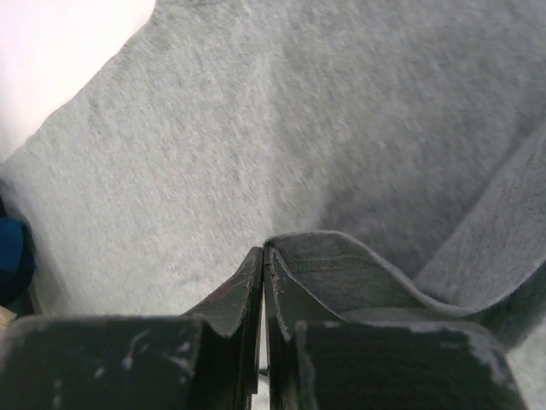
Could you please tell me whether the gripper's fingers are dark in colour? Yes, the gripper's fingers are black.
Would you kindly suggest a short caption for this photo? Gripper at a fold of grey fabric
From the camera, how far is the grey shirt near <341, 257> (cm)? 15.6 centimetres
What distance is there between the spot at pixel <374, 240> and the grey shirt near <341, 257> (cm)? 1.7 centimetres
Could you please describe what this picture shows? A dark two-fingered gripper is closed at the edge of a fold in a piece of grey fabric, which looks like a garment spread over a pale surface.
